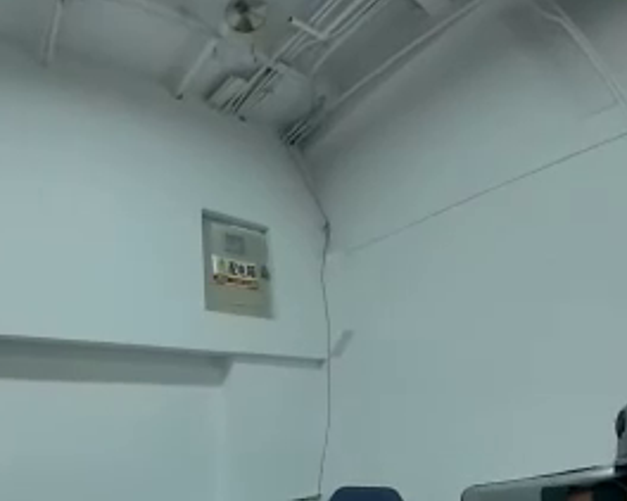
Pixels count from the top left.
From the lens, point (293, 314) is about 201 cm away.
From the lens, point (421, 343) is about 186 cm away.
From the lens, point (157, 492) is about 120 cm away.
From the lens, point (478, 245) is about 184 cm away.
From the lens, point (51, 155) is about 132 cm away.
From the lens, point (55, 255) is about 117 cm away.
